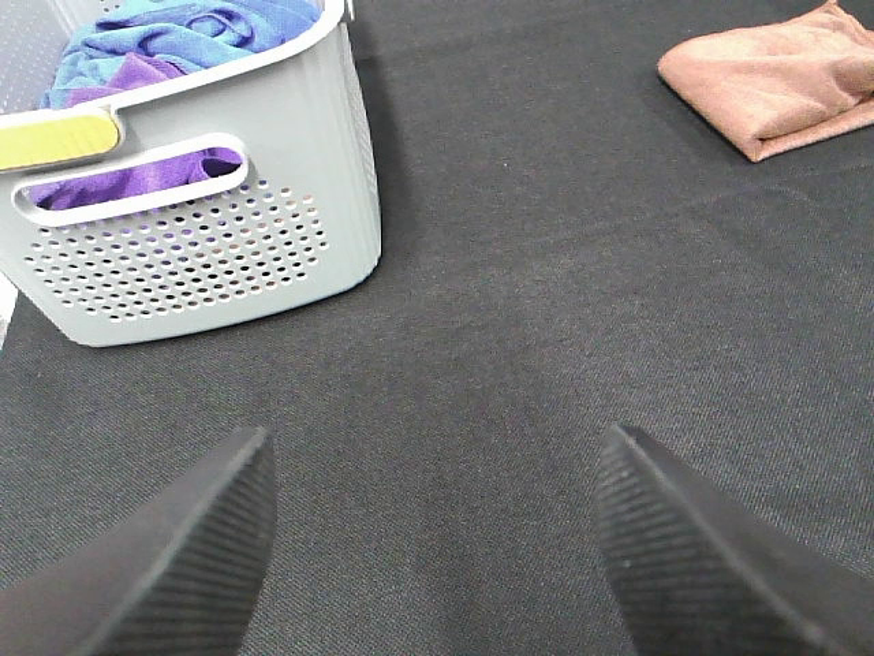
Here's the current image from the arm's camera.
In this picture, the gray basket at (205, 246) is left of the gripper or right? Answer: left
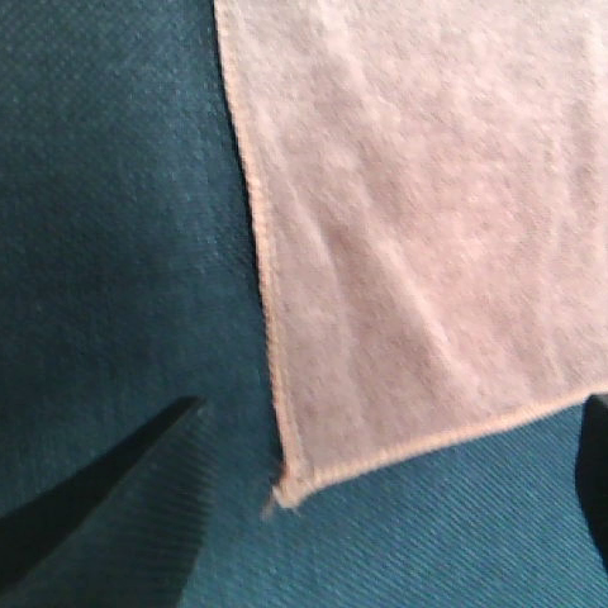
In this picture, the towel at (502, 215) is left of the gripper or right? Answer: right
